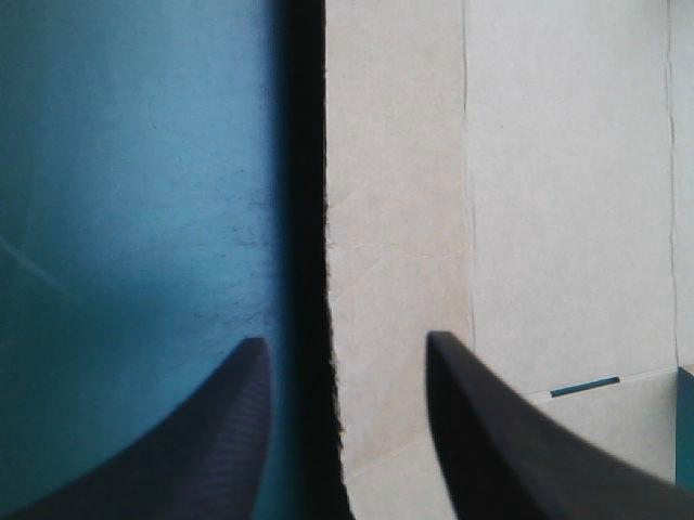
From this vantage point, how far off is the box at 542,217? 30.8 cm
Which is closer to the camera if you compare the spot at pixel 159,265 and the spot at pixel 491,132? the spot at pixel 159,265
